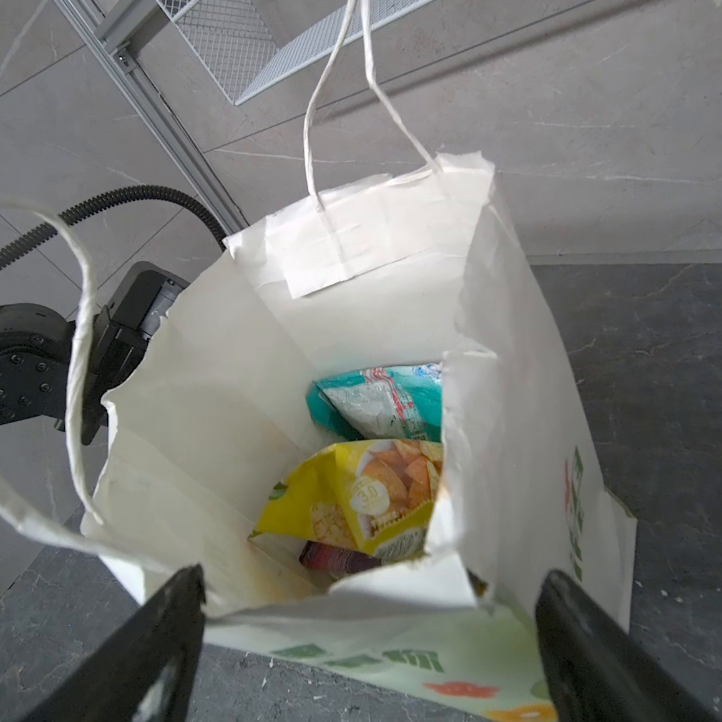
which vertical way in the frame should the gripper move to stay clear of the bag at (382, 273)?
(A) up
(B) down
B

Relative to where the bag at (382, 273) is in the frame, is the teal packet at (374, 403) up or down?
(A) up
(B) down
B

In terms of distance from the camera, is the teal packet at (374, 403) closer or farther than the yellow packet at (357, 497)?
(A) closer
(B) farther
B

To head to the yellow packet at (357, 497), should the bag at (382, 273) move down or up in the image?
(A) up
(B) down
B

